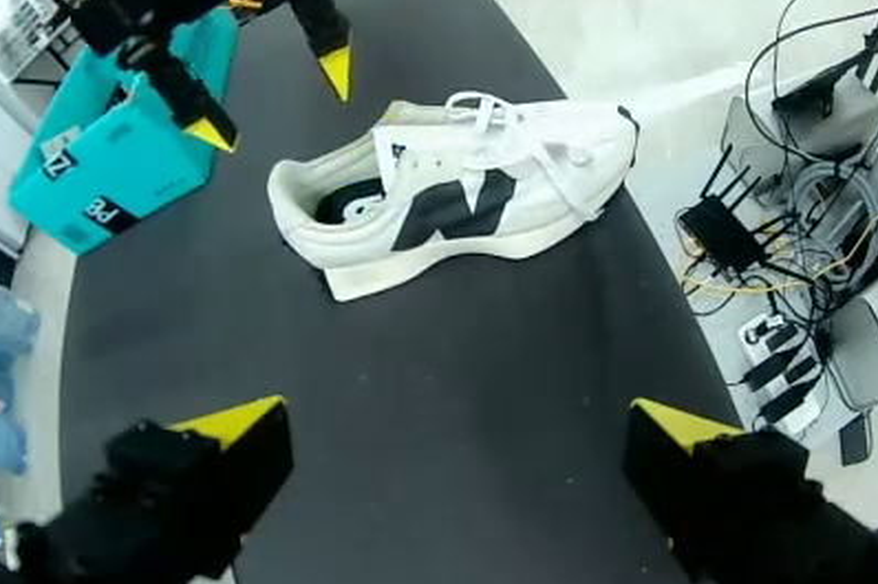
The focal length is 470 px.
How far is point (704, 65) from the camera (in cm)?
138.4
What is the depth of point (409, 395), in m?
0.33
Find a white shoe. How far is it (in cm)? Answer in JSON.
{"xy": [464, 179], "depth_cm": 32.0}
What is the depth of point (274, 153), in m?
0.51
